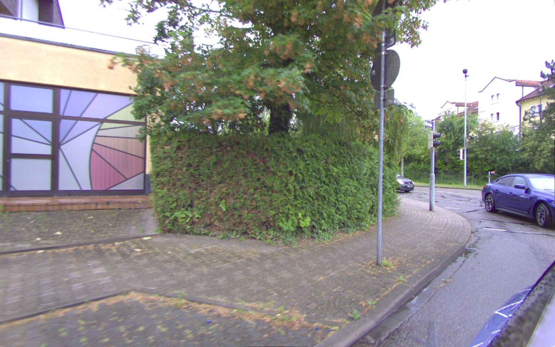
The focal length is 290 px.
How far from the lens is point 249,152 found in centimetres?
508

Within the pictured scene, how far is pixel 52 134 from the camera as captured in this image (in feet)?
25.4

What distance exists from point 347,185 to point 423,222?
3129mm

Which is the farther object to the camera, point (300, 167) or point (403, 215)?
point (403, 215)

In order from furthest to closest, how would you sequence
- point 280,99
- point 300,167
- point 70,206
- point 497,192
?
point 497,192 > point 70,206 > point 300,167 > point 280,99

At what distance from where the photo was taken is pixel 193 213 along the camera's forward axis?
211 inches

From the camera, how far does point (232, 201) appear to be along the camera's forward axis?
5.15 meters

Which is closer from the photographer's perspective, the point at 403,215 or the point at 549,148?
the point at 403,215

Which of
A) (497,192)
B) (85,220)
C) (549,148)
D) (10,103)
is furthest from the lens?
(549,148)

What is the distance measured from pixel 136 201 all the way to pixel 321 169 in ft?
16.0

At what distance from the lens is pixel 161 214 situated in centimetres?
542

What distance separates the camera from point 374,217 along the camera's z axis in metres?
7.51

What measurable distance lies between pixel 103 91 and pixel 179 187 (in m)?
4.91

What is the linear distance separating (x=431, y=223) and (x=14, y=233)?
915cm

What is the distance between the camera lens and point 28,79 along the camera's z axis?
7.44 m

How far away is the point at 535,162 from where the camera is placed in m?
26.8

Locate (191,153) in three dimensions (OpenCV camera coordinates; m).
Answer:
(-1.51, -0.29, 5.24)

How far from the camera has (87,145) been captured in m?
8.09

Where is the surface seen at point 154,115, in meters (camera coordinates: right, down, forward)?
(-2.50, -1.09, 6.01)

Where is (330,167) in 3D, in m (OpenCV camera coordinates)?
(1.12, -0.04, 5.62)

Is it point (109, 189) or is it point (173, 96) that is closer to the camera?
point (173, 96)

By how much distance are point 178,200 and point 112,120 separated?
4.53m

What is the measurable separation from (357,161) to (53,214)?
686cm
